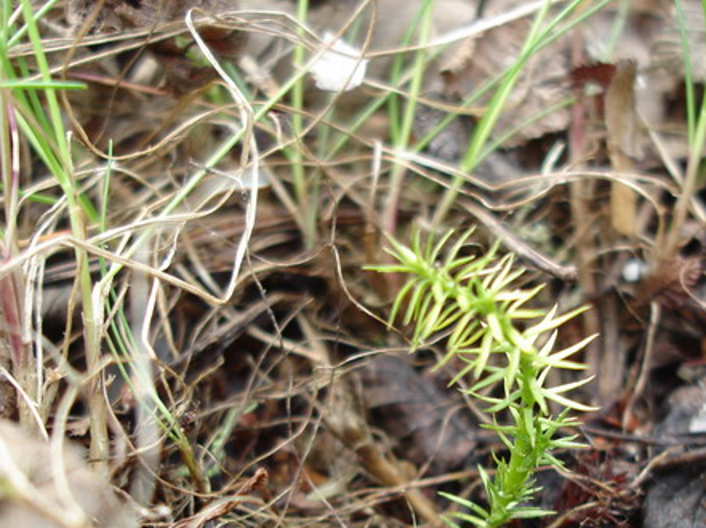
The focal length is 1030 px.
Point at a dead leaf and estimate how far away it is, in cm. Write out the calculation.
Pixel: (623, 146)
Endpoints: (621, 63), (625, 234)
Size in the image = √((625 − 621)² + (234 − 63)²) = 171 px
Physical size ≈ 2.6 cm
Distance from the camera = focal length × physical size / size in the image = 1030 × 2.6 / 171 = 15.7 cm
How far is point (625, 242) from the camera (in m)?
0.16
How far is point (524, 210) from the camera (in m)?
0.16
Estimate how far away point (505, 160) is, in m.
0.17
